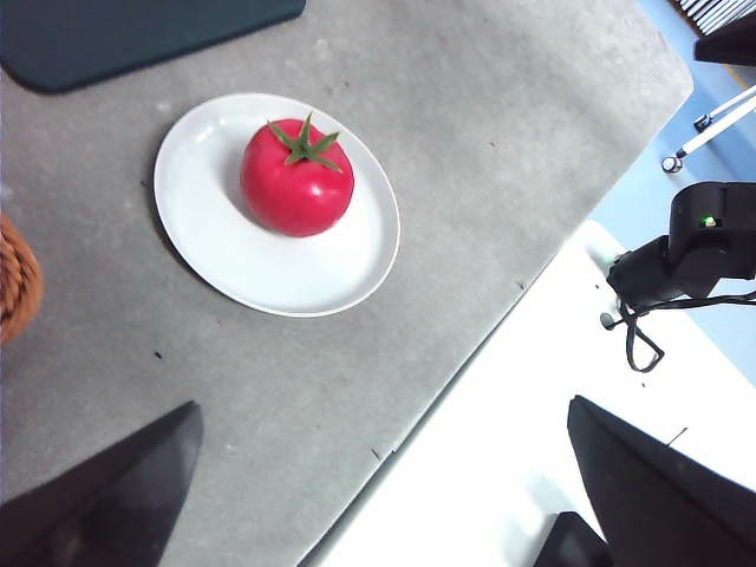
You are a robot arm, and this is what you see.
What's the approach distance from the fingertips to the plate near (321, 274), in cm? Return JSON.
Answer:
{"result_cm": 28.3}
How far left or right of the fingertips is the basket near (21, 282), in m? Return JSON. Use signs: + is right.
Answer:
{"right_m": -0.178}
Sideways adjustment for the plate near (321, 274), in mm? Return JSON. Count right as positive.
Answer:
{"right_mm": -51}
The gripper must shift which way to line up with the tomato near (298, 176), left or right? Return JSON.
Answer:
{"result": "left"}
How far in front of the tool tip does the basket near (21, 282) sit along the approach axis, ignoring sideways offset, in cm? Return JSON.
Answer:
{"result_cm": 14.0}
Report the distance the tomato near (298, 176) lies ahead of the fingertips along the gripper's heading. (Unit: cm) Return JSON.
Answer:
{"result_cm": 25.3}
